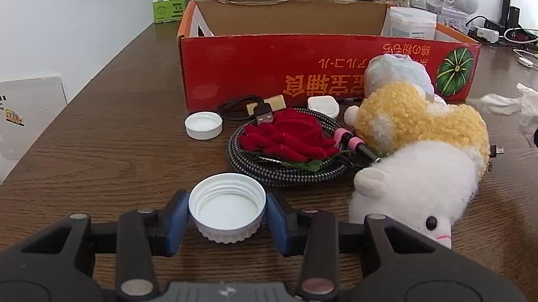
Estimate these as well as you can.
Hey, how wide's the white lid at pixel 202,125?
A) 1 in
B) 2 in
A
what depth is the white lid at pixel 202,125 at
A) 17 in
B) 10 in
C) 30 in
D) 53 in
B
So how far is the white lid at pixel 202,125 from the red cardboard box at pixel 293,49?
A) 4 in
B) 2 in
A
